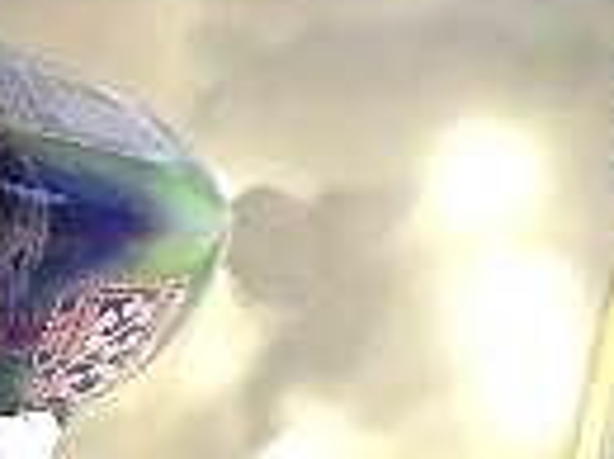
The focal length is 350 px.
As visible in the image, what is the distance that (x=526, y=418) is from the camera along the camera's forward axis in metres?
0.227

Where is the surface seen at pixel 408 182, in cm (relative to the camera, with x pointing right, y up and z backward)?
(7.5, 3.5, -25.9)

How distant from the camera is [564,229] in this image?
0.245 metres

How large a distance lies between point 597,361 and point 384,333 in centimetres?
18.4

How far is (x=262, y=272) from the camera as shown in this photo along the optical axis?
25.7 centimetres

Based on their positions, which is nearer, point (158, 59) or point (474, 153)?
point (474, 153)

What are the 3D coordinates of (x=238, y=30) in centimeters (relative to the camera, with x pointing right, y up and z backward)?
(-5.7, 17.3, -28.4)

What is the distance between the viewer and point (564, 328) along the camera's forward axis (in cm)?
23.5

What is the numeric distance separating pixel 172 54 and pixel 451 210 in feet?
0.876

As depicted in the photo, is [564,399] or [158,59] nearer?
[564,399]

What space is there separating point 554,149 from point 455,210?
0.348ft

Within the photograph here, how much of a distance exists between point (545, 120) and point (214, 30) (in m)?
0.290

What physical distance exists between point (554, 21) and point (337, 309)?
335 millimetres

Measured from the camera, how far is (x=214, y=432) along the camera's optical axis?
0.244m

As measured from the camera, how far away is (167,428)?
24.7 centimetres

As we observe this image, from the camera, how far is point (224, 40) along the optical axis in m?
0.284

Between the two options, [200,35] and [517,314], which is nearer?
[517,314]

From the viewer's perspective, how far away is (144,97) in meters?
0.283

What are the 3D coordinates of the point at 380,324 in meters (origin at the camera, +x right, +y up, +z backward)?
(0.053, -0.067, -0.247)

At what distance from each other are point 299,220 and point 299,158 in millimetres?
47

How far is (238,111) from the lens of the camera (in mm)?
274
